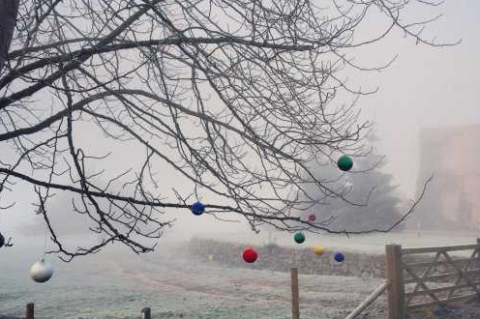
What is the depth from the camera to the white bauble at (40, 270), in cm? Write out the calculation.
Opposite edges: (29, 271), (53, 271)
Actual span across the line of sight ≈ 27.2 cm
Span in the image = 53 − 29 = 24 px
Focal length ≈ 510 px
Depth = focal length × actual span / span in the image = 510 × 27.2 / 24 = 578.0 cm
